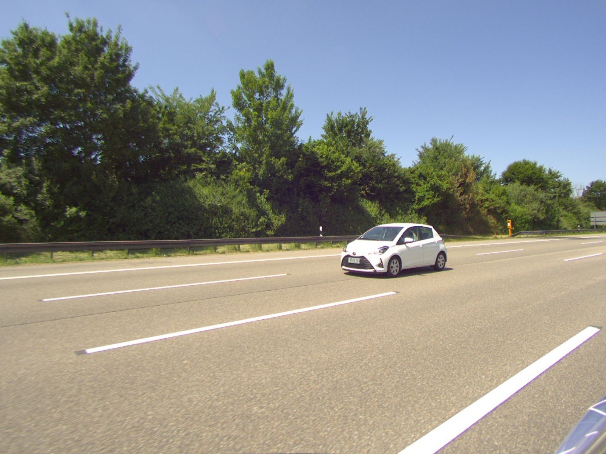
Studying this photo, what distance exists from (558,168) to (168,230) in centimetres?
8448

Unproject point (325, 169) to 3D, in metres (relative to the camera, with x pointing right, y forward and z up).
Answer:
(1.85, 31.33, 4.63)

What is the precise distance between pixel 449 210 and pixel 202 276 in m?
38.2

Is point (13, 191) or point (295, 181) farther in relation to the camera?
point (295, 181)

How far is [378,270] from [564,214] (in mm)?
74380

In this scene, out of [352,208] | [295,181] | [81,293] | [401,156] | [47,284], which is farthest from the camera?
[401,156]

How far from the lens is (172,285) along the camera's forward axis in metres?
8.85

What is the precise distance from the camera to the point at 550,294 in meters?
7.87

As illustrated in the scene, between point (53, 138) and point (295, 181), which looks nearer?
point (53, 138)

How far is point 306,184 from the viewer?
33288mm

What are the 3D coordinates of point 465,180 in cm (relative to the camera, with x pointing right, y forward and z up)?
(2001, 4645, 555)

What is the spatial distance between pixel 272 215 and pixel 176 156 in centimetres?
875

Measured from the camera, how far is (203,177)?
90.5 feet

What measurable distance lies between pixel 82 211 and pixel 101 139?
20.4ft

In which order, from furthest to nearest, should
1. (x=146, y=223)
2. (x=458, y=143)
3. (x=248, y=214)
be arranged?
1. (x=458, y=143)
2. (x=248, y=214)
3. (x=146, y=223)

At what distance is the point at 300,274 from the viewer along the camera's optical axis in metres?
10.8

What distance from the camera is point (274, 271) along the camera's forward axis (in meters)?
11.5

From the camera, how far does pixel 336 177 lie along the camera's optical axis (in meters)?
31.8

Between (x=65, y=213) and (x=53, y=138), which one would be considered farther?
(x=53, y=138)

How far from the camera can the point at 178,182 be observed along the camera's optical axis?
25.2 meters

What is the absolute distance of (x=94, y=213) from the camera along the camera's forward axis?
2034cm

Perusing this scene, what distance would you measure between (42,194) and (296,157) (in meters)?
17.7

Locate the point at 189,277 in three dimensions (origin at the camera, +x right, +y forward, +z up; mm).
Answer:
(-3053, 10055, -1300)
